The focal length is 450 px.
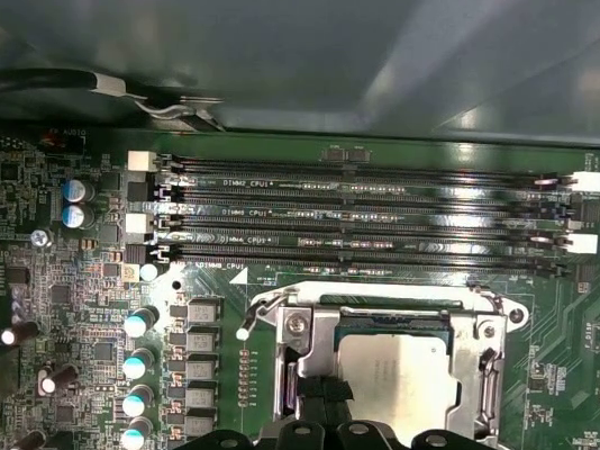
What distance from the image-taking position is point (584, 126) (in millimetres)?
138

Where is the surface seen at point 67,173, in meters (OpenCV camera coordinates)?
(-0.086, -0.019, 0.163)

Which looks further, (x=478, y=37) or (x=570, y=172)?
(x=570, y=172)

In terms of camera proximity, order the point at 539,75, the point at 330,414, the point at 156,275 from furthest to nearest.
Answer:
the point at 156,275
the point at 330,414
the point at 539,75

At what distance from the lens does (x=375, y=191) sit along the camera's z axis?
0.163 metres

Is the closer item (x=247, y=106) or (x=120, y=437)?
(x=247, y=106)

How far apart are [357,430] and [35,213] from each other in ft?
0.447

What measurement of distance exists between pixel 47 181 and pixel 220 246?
0.069 metres

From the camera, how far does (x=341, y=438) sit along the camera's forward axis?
106 mm

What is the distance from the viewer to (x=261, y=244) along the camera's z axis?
0.538 ft

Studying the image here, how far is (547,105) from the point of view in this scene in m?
0.115

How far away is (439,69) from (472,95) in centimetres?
2.2

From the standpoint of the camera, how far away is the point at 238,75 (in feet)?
0.365

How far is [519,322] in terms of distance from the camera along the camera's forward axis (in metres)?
0.168

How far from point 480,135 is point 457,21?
96 millimetres

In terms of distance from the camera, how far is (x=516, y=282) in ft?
0.551

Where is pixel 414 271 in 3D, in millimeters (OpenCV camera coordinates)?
(42, 17, 165)

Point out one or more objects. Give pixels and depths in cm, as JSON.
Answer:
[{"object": "thin lever", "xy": [253, 315], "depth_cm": 16.6}, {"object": "cpu", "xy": [397, 370], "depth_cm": 16.0}]
